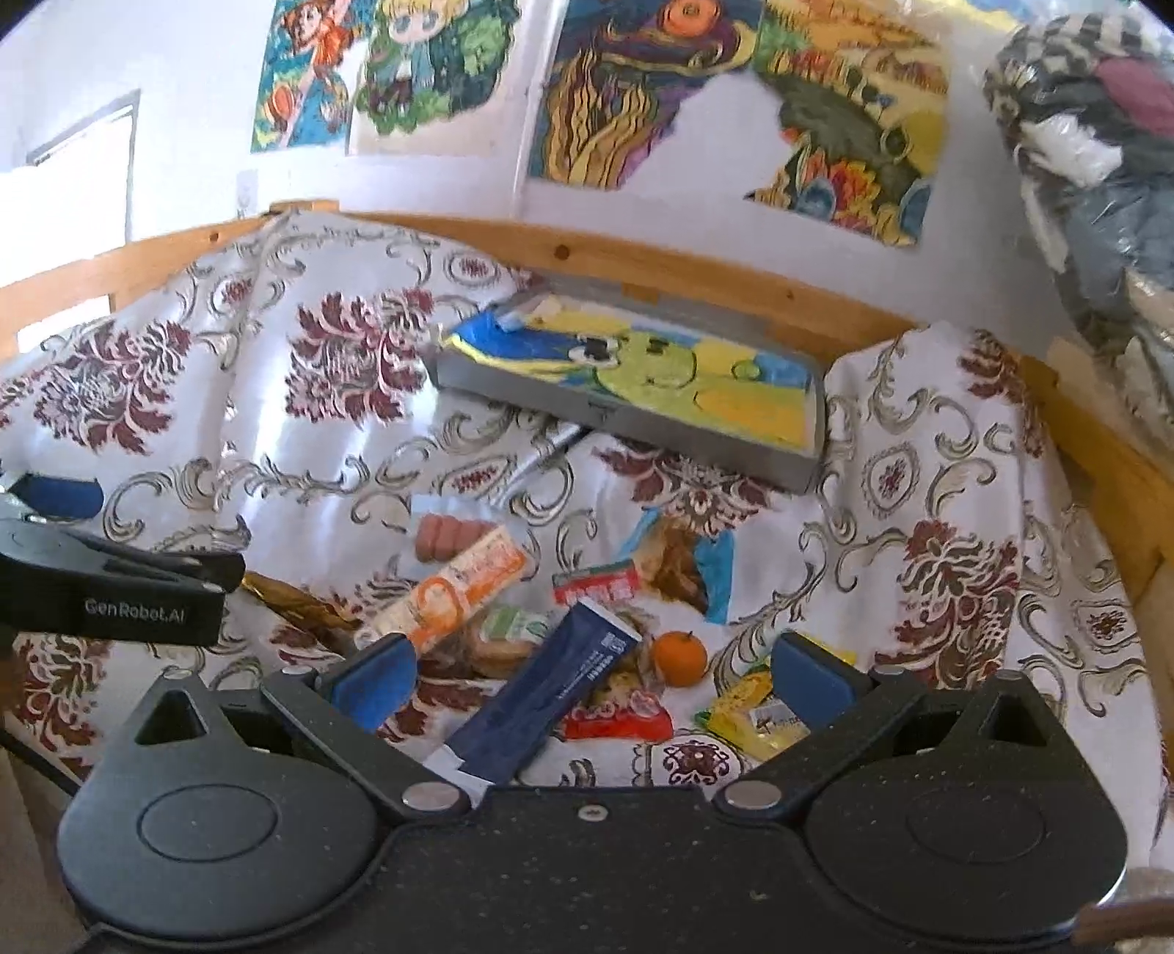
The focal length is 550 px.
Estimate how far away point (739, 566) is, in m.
0.400
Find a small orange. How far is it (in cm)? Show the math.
Position in the image: (679, 654)
Edges: (680, 631), (680, 687)
Span in the image = 687 - 631 = 56 px
Actual span ~ 3.5 cm
Distance = focal length * actual span / span in the image = 550 * 3.5 / 56 = 34.4 cm
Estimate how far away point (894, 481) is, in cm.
42.0
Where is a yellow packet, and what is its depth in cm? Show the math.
Position in the image: (454, 594)
Edges: (436, 573), (471, 617)
Span in the image = sqrt((471 - 436)**2 + (617 - 573)**2) = 56 px
Actual span ~ 3.4 cm
Distance = focal length * actual span / span in the image = 550 * 3.4 / 56 = 33.4 cm
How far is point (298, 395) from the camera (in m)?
0.437
